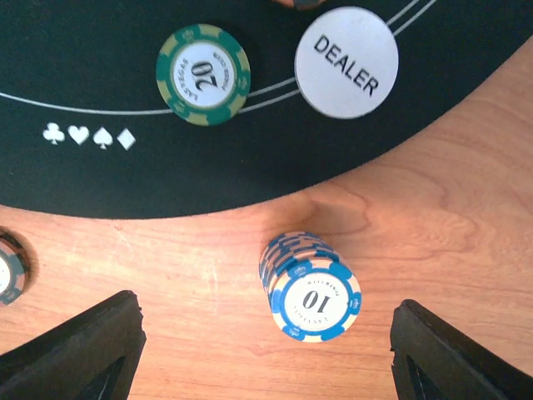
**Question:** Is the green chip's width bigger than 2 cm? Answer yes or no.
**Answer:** yes

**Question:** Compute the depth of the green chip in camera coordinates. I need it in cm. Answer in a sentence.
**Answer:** The depth is 13.9 cm.

